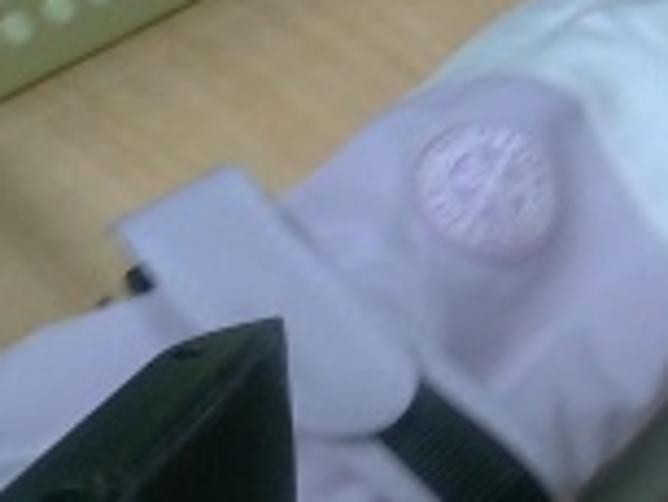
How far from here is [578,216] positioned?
0.185 m

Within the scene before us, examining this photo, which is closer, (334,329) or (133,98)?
(334,329)

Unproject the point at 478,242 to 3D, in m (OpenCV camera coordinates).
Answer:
(0.027, -0.002, 0.177)

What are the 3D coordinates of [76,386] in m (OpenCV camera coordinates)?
(-0.044, 0.024, 0.181)

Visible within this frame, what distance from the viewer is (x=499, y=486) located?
14.8 centimetres

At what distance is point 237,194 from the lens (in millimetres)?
191

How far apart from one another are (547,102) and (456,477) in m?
0.086

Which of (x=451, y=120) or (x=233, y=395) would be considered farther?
(x=451, y=120)

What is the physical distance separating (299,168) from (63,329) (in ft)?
0.421

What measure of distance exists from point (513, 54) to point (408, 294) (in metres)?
0.074

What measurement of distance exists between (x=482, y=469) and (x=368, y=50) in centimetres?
21.7

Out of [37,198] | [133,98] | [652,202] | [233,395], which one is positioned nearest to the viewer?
[233,395]

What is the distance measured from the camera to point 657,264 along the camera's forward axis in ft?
0.585

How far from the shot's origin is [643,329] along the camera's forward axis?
0.556 feet

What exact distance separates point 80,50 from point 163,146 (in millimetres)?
54

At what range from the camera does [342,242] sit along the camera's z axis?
0.597 feet

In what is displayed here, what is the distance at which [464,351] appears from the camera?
16.7cm

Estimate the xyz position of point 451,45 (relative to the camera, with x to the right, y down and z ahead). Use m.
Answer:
(0.042, -0.071, 0.335)

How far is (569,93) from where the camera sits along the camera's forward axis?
19.9 centimetres

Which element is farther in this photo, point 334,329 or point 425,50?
point 425,50

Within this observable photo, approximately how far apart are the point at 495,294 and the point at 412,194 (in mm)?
26

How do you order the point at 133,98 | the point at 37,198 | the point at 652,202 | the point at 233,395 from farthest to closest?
the point at 133,98 → the point at 37,198 → the point at 652,202 → the point at 233,395

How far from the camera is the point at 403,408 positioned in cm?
15.6
